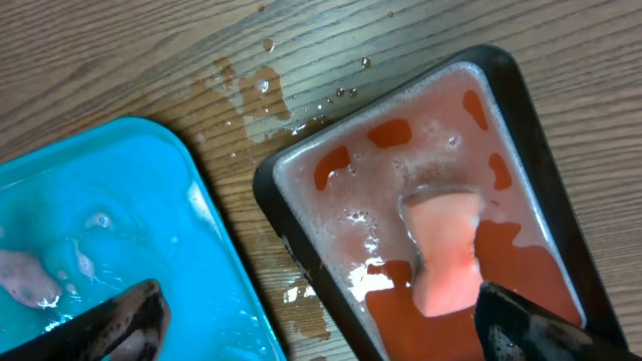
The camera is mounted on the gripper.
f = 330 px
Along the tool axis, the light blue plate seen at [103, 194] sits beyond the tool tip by 0.181 m.
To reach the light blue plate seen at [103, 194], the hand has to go left.
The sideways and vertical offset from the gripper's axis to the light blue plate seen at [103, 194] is 0.191 m left and 0.060 m down.
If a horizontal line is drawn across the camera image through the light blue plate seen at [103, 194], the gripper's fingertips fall below it.
